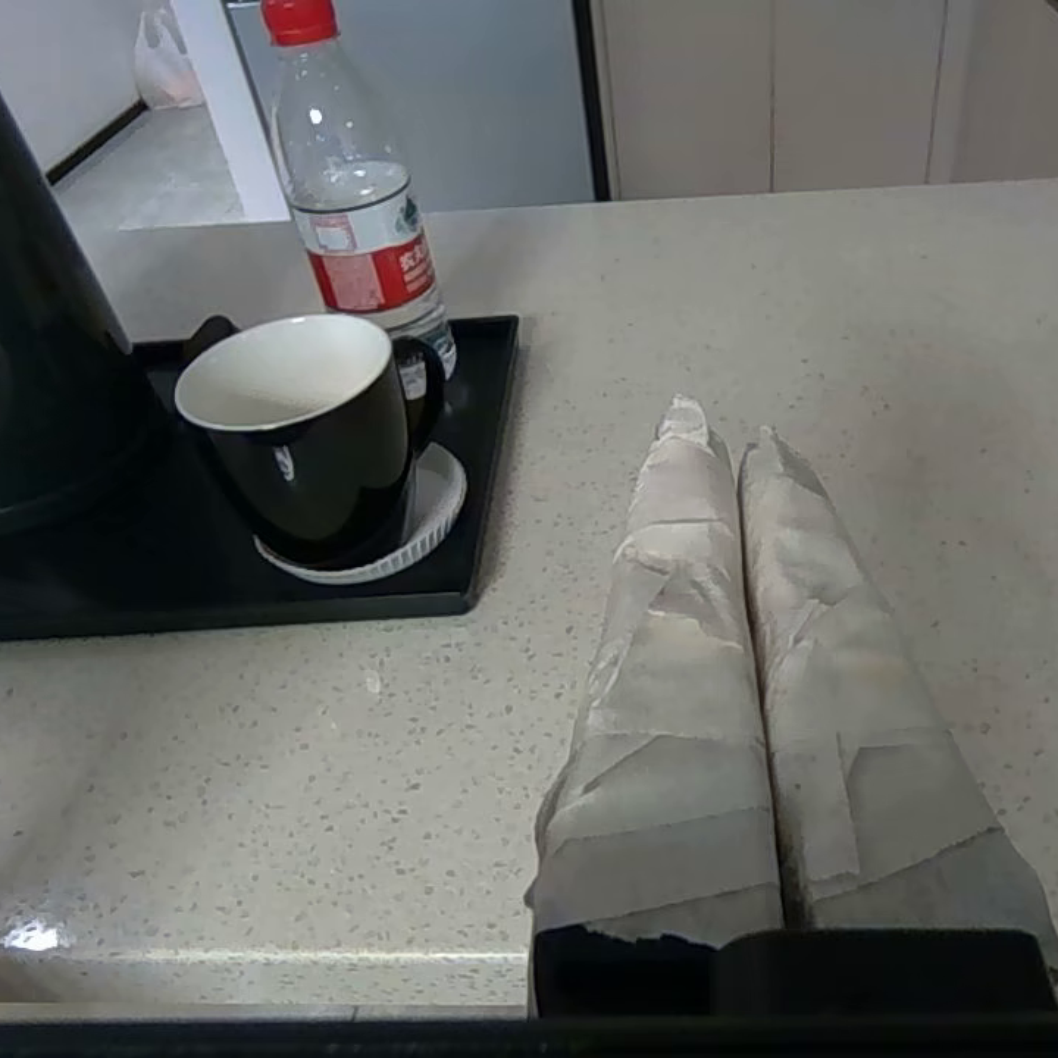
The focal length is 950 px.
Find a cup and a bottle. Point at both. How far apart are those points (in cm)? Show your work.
Cup: pixel (312, 428), depth ≈ 37.8 cm
Bottle: pixel (344, 174), depth ≈ 46.8 cm
Difference in the image plane ≈ 13.8 cm
Depth difference = 46.8 - 37.8 = 9.0 cm
Distance = sqrt(difference in the image plane^2 + depth difference^2) = sqrt(13.8^2 + 9.0^2) = 16.5 cm
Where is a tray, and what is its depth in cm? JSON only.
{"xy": [149, 567], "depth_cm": 45.4}
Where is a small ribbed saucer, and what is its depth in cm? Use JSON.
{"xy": [435, 472], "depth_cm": 47.5}
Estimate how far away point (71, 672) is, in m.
0.412
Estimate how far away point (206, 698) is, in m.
0.398
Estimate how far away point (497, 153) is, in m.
1.631
